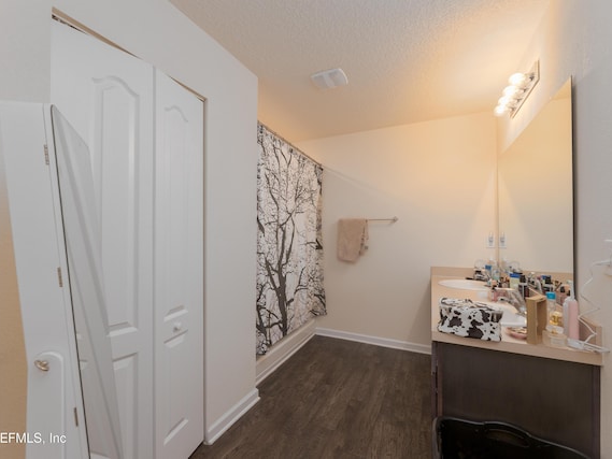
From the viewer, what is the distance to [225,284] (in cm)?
170

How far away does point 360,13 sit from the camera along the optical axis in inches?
59.4

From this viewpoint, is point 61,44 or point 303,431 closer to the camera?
point 61,44

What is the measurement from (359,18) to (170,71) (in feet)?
3.61

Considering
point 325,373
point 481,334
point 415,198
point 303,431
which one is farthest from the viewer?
point 415,198

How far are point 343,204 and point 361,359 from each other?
5.76 ft

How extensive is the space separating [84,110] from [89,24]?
34 cm

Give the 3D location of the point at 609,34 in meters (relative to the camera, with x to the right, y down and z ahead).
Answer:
(1.03, -0.66, 0.97)

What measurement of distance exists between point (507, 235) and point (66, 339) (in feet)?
9.39

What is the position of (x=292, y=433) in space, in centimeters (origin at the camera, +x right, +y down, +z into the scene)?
(-9, 129, 168)

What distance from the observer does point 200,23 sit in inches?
59.3

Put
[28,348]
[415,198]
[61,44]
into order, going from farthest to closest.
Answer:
1. [415,198]
2. [61,44]
3. [28,348]

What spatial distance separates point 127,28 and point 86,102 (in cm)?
42

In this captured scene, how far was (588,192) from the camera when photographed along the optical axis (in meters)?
1.13

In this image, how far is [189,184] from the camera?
1.44 m

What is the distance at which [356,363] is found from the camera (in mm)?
2653

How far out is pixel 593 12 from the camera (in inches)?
42.0

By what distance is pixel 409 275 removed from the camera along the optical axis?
304 cm

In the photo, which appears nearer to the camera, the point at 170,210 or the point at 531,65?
the point at 170,210

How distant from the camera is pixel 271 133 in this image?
232 cm

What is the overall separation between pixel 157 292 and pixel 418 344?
2.77 meters

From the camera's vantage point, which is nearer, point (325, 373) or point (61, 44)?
point (61, 44)

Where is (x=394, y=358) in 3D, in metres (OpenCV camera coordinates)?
(0.90, 1.34, 2.81)
